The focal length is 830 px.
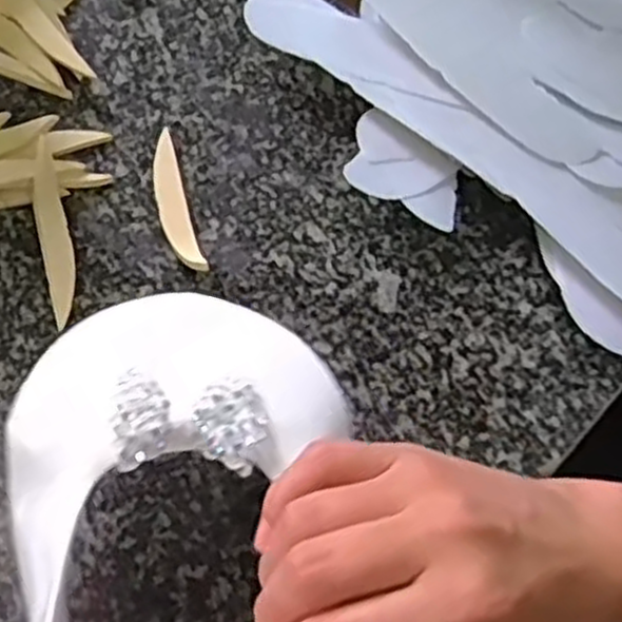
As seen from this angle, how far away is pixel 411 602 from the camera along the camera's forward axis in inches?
9.93

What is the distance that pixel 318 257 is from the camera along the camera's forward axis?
405 millimetres

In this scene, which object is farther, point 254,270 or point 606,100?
point 606,100

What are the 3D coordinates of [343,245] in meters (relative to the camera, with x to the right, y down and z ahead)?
(0.014, -0.034, 0.411)

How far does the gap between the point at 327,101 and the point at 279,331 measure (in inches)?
6.31

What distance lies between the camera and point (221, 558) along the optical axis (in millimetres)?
342

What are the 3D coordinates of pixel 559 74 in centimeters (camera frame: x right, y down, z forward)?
(12.8, -12.6, 44.5)

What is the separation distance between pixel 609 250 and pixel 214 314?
0.634 ft

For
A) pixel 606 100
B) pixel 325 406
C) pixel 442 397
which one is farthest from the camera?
pixel 606 100

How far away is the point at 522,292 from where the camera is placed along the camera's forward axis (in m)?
0.42

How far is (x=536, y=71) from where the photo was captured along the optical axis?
44.2 cm

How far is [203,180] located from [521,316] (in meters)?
0.17

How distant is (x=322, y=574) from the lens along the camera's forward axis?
254mm

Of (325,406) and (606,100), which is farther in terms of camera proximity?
(606,100)

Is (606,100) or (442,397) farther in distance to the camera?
(606,100)

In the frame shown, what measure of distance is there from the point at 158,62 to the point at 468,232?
18.6 centimetres

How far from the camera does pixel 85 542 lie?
333mm

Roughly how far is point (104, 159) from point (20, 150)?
0.145 feet

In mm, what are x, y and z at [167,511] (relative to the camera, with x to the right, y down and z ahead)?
(-60, 80, 344)

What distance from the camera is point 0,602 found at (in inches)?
12.53

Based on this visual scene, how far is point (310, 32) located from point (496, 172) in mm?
119

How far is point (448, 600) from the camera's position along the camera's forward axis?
253 mm

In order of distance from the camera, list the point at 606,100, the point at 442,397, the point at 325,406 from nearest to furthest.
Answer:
the point at 325,406 < the point at 442,397 < the point at 606,100
